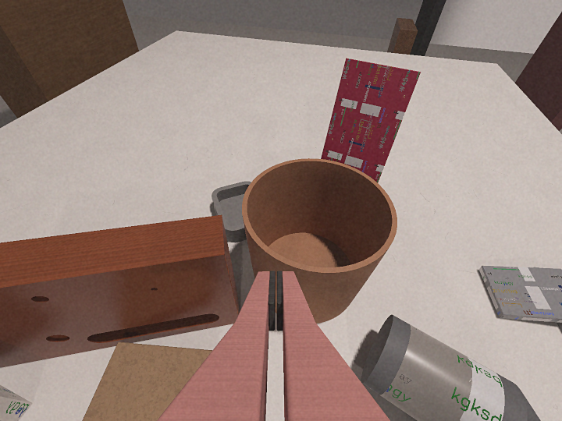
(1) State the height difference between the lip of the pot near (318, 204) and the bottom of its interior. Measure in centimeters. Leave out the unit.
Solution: 11.5
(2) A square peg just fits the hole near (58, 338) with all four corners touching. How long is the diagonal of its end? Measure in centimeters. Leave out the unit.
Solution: 1.6
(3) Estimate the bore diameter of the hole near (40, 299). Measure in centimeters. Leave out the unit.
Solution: 0.9
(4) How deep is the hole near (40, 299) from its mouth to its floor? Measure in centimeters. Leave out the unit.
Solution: 0.3
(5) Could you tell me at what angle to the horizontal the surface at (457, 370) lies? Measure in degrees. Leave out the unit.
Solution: 8
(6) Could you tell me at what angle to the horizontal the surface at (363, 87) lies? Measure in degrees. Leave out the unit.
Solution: 72
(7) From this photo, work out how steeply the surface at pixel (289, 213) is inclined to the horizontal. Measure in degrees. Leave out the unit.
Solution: 87
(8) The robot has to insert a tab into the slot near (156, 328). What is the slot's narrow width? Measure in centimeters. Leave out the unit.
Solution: 2.4
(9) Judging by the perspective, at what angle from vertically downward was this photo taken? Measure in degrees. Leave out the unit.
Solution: 42
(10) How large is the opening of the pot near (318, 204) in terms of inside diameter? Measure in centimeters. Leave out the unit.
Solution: 12.6
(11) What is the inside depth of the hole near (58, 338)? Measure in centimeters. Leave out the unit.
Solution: 0.3
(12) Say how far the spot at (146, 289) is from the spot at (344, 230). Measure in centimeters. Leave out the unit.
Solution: 21.8
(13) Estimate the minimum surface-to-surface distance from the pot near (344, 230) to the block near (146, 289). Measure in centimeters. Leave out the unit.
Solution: 1.6
